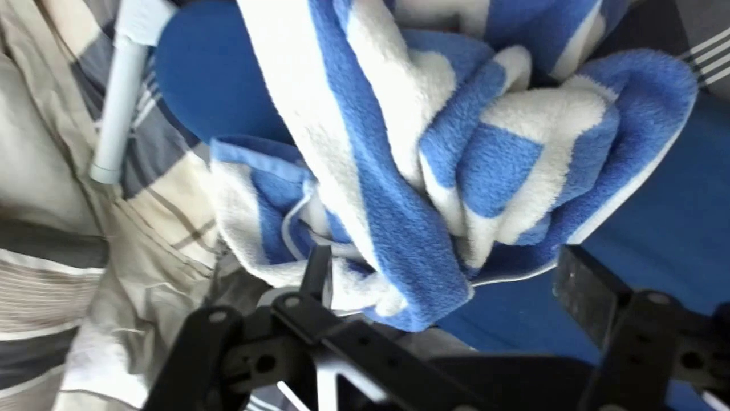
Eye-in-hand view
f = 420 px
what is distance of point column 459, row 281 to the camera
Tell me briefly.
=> 326 millimetres or so.
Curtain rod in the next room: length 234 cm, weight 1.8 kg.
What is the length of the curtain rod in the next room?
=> 234 cm
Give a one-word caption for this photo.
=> Laundry
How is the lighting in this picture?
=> The light is fairly bright, with some pale areas at the left looking washed out.
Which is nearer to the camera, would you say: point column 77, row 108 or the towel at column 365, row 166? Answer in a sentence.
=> The towel at column 365, row 166 is closest.
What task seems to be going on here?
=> A gripper seems to be about to pick up a striped cloth from a pile of fabrics.
